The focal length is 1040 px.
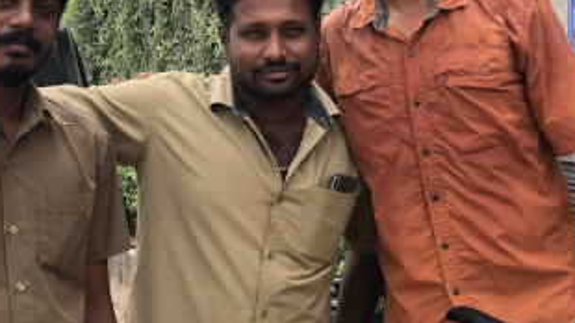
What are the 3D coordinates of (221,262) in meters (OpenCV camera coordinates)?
(-0.15, 0.23, 2.37)

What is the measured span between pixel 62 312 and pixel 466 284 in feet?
3.10

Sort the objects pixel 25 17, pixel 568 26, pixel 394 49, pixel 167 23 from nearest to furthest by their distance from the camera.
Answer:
pixel 25 17 → pixel 394 49 → pixel 568 26 → pixel 167 23

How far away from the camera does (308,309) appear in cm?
242

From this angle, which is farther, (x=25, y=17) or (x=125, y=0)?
(x=125, y=0)

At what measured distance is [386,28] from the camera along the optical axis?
8.53 feet

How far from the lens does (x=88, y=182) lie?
88.8 inches

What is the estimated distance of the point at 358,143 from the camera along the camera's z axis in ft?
8.54

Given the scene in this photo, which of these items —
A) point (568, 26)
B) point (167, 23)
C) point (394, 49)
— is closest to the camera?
point (394, 49)

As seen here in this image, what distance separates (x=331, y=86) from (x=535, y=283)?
73 cm

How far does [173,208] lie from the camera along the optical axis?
94.8 inches

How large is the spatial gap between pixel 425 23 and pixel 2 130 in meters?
1.04

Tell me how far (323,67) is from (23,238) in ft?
3.23

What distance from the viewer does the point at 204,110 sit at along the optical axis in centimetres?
247

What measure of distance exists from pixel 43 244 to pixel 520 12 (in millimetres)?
1235

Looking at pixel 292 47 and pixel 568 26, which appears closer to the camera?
pixel 292 47

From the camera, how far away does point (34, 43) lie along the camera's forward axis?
7.07ft

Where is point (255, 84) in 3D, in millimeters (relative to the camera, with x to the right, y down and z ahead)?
(-75, -178, 2397)

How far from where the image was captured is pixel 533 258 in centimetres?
247

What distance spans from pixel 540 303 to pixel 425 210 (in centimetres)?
35

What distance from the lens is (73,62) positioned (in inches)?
169

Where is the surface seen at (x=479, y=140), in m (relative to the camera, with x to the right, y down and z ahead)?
(0.46, -0.05, 2.47)
